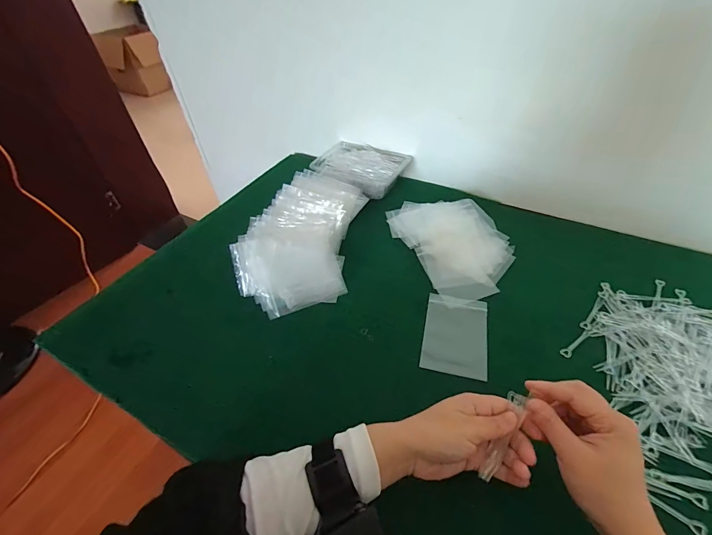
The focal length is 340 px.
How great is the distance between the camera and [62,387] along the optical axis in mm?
1207

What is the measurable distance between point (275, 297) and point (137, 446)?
3.716 ft

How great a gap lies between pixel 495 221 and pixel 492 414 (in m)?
0.383

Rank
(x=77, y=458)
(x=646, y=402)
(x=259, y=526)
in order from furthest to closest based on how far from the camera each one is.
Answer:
(x=77, y=458)
(x=646, y=402)
(x=259, y=526)

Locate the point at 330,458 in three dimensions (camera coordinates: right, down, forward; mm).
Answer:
(-23, 170, 305)

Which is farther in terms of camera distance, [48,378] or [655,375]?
[48,378]

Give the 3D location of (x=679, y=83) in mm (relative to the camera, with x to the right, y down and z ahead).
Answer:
(651, -370, 688)

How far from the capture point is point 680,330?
1.417ft

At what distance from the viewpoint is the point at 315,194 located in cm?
58.8

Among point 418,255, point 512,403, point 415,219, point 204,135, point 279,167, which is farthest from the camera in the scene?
point 204,135

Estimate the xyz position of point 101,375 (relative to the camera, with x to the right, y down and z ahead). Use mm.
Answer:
(-327, 139, 439)

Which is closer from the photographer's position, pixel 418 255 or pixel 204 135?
pixel 418 255

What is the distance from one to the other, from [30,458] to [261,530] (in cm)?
124.3

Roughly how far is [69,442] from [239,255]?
1.090m

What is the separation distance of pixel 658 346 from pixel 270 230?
54.1cm

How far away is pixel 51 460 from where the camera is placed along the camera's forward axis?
104.7 centimetres

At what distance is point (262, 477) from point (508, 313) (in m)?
0.361

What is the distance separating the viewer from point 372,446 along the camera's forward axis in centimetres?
30.8

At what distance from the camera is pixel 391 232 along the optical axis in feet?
1.963

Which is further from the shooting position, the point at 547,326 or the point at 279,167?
the point at 279,167

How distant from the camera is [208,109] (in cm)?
94.2

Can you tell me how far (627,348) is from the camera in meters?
0.425

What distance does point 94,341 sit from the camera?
53.1cm
